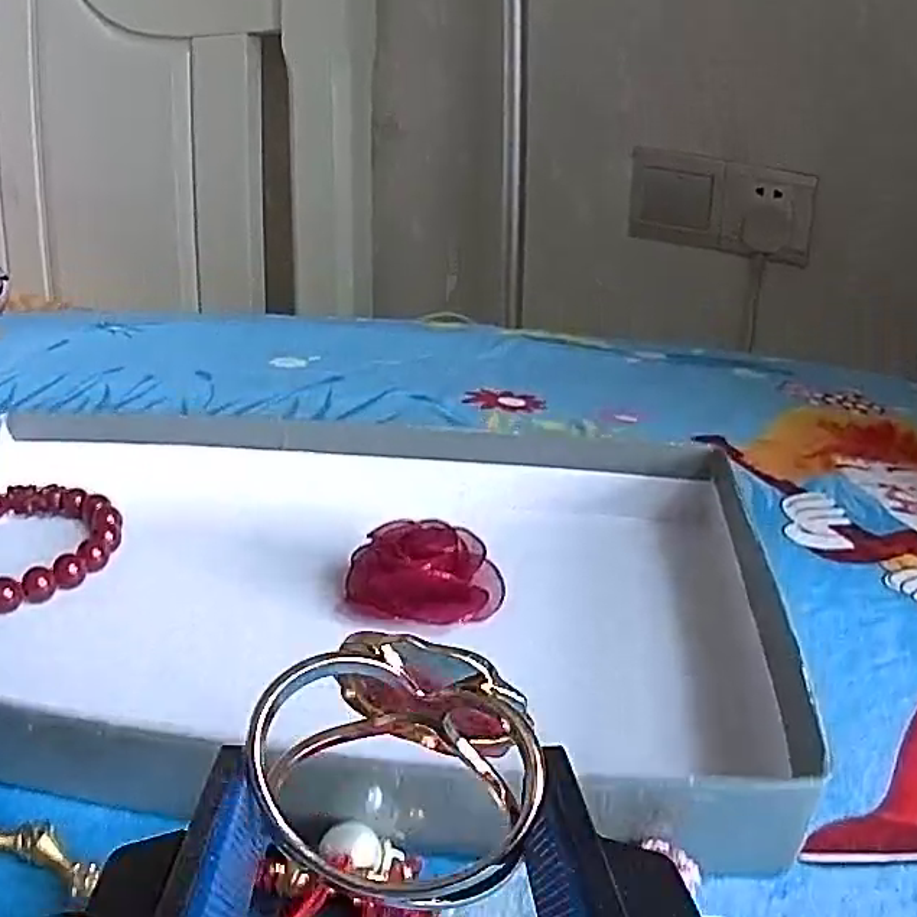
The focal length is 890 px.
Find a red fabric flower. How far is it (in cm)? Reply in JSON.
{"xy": [412, 571], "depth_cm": 25.8}
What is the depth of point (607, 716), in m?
0.231
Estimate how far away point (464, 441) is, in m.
0.325
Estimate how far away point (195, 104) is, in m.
0.854
